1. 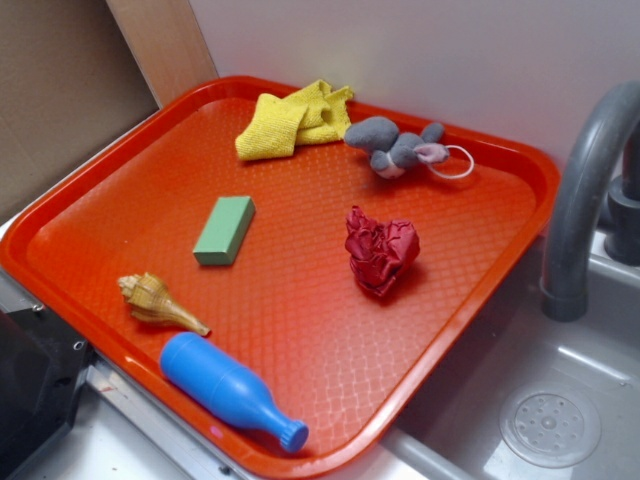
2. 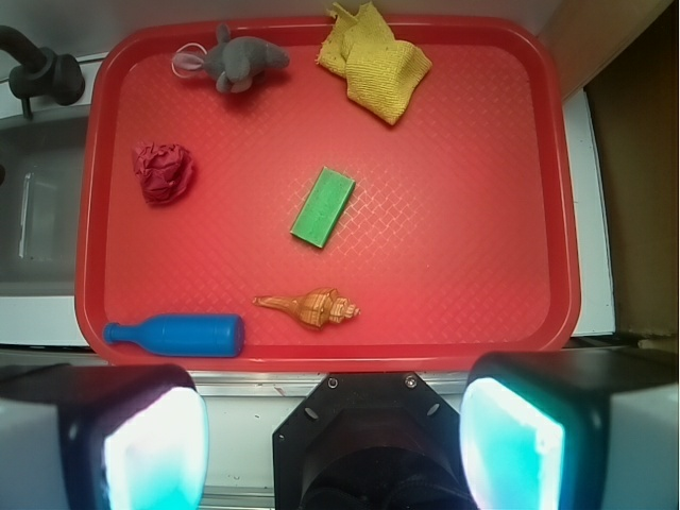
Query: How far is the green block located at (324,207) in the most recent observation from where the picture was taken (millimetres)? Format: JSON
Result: {"answer_mm": 281}
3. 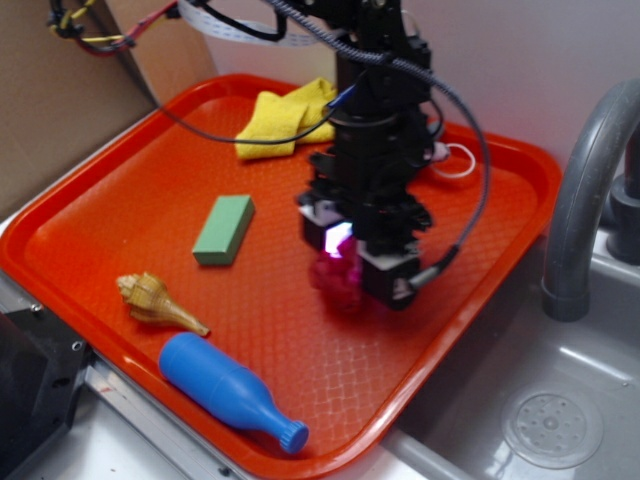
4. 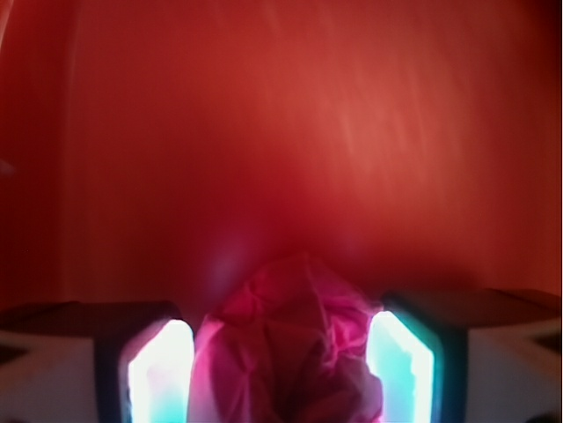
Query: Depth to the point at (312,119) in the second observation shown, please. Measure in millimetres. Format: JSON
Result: {"answer_mm": 305}
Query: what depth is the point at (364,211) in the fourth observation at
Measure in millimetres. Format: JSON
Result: {"answer_mm": 81}
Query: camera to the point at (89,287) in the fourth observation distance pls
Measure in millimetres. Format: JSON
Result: {"answer_mm": 90}
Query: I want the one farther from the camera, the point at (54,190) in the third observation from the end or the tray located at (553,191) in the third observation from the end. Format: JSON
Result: {"answer": "point at (54,190) in the third observation from the end"}
